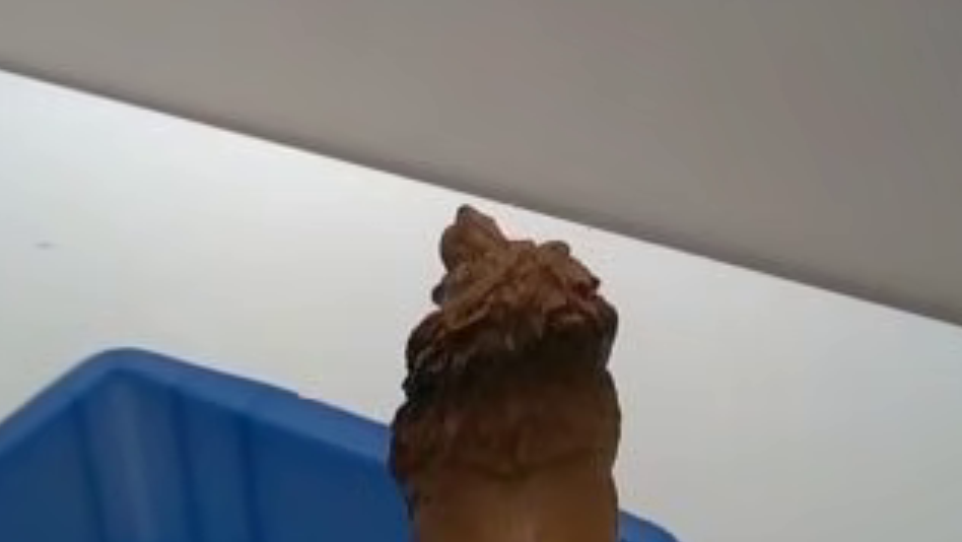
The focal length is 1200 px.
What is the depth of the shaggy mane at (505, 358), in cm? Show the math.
Actual span ≈ 3.3 cm
Opposite edges: (505, 239), (505, 473)
Apparent span = 473 − 239 = 234 px
Depth = focal length × actual span / apparent span = 1200 × 3.3 / 234 = 16.9 cm
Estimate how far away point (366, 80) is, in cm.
57.4
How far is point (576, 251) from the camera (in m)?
0.52
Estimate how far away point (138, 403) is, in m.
0.34
